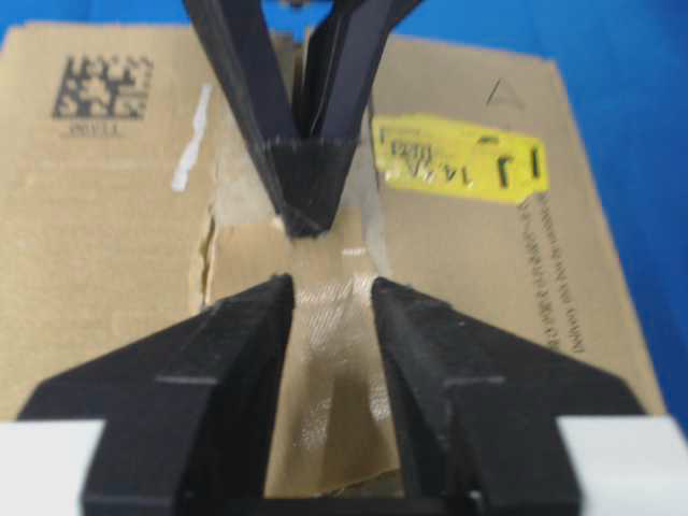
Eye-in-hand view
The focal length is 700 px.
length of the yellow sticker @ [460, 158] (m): 0.06
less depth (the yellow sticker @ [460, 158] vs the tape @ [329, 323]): tape
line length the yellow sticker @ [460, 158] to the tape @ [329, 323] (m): 0.08
